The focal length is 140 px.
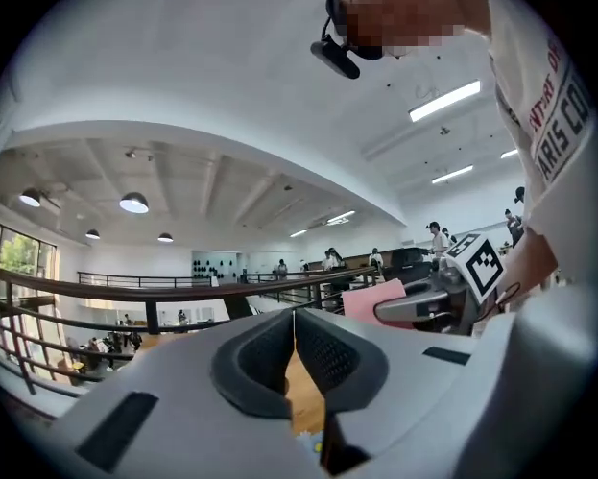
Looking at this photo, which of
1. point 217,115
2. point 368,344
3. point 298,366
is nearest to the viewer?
point 368,344

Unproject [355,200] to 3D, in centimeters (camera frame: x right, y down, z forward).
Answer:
(94.6, -65.5, 229.2)

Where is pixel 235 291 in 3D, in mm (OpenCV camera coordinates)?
(-395, 327, 835)

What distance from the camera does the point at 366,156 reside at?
9.125 feet

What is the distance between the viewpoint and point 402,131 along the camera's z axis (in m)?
2.14

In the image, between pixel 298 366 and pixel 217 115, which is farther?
pixel 217 115

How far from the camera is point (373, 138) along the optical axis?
246.7cm

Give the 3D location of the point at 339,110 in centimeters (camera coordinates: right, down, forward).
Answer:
(69.7, -216.2, 192.2)

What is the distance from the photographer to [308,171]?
150.7cm

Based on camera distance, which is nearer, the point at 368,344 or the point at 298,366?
the point at 368,344

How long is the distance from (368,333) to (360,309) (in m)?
0.16

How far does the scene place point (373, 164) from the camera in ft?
10.04

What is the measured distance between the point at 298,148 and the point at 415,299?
1764mm

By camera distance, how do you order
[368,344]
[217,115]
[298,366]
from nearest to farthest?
[368,344], [298,366], [217,115]

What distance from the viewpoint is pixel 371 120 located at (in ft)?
6.79

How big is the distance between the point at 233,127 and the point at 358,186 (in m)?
2.00

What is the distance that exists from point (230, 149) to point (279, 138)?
1.883 feet

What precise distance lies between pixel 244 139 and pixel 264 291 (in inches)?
48.84

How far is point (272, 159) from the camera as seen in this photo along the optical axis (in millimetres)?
1265

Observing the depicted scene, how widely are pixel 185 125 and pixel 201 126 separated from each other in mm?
120

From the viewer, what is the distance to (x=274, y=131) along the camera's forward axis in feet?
4.34

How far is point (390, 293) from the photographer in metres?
0.20
